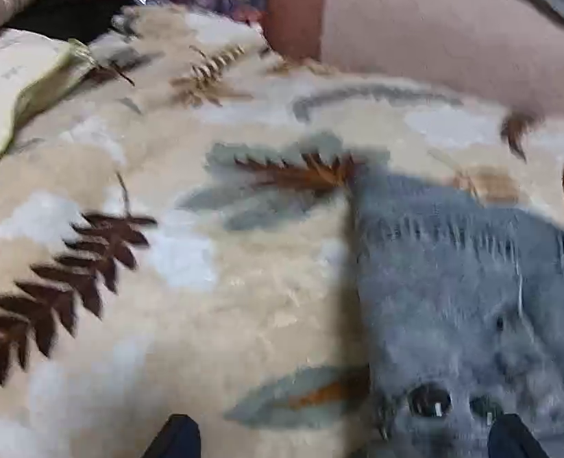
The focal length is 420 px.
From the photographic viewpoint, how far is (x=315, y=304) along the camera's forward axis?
0.22 metres

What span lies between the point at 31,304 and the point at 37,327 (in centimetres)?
1.3

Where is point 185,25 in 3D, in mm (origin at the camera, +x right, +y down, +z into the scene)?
(-139, -283, 521)

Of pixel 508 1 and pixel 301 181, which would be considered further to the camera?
pixel 508 1

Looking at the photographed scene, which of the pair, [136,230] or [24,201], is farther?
[136,230]

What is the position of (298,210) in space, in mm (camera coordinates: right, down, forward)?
(11, -12, 278)

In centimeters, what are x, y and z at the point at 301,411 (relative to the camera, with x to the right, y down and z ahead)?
(0.7, 8.0, 17.3)

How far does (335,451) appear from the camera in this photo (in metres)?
0.16

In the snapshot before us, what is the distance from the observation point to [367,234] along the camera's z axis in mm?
204

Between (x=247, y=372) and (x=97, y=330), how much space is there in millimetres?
85

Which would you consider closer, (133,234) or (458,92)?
(133,234)

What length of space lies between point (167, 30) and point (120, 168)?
329mm

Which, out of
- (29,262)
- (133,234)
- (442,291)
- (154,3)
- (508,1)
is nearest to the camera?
(442,291)

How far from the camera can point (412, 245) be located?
7.57 inches

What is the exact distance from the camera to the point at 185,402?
0.18 metres

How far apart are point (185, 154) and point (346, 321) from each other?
0.20 meters

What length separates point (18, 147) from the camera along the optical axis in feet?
1.17

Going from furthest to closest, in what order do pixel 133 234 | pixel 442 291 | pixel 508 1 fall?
pixel 508 1, pixel 133 234, pixel 442 291

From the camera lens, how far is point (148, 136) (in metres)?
0.33

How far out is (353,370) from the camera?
0.621ft

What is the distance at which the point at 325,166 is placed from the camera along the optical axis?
0.32 meters

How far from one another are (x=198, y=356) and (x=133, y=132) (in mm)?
206

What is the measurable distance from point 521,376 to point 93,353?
7.83 inches
